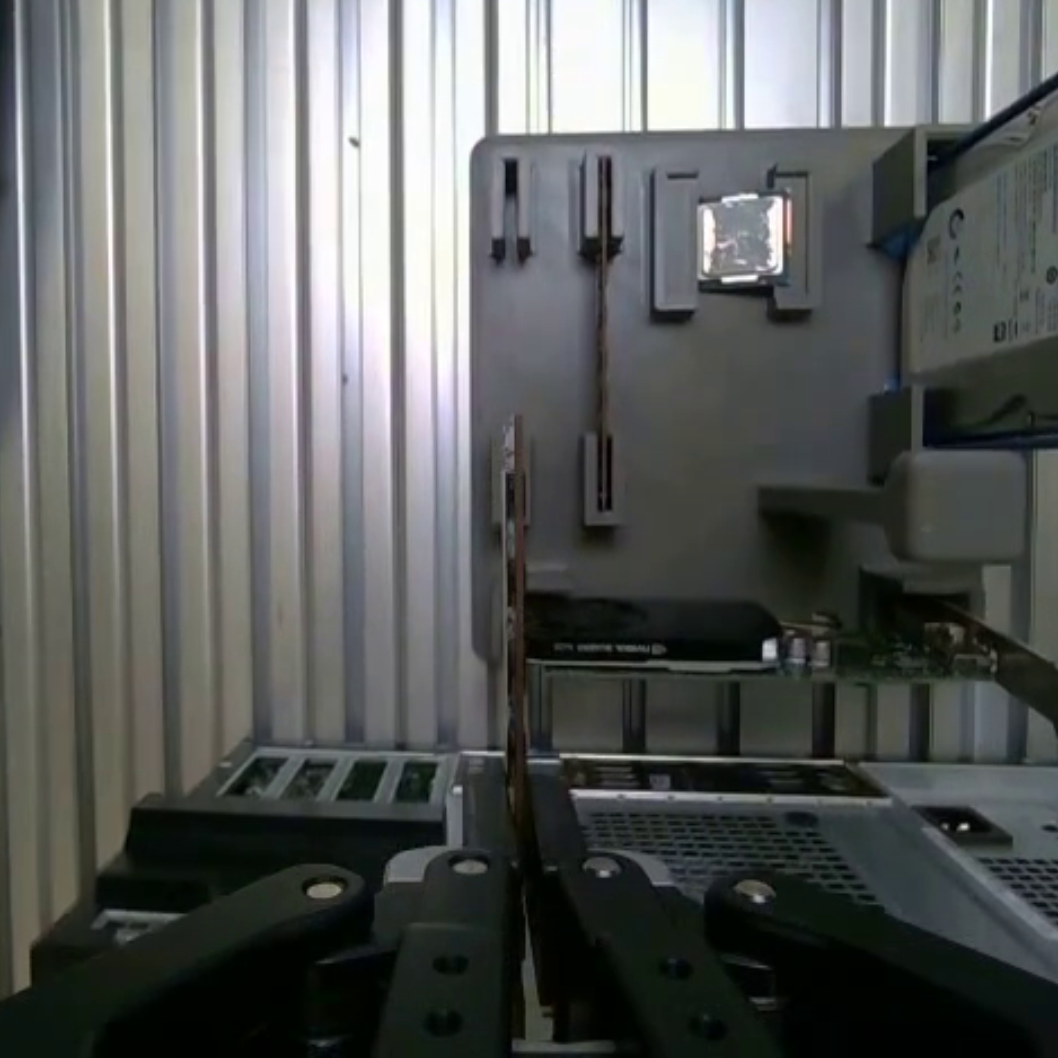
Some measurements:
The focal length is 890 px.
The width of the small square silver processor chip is 3.4 cm.
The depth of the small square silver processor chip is 34.8 cm.
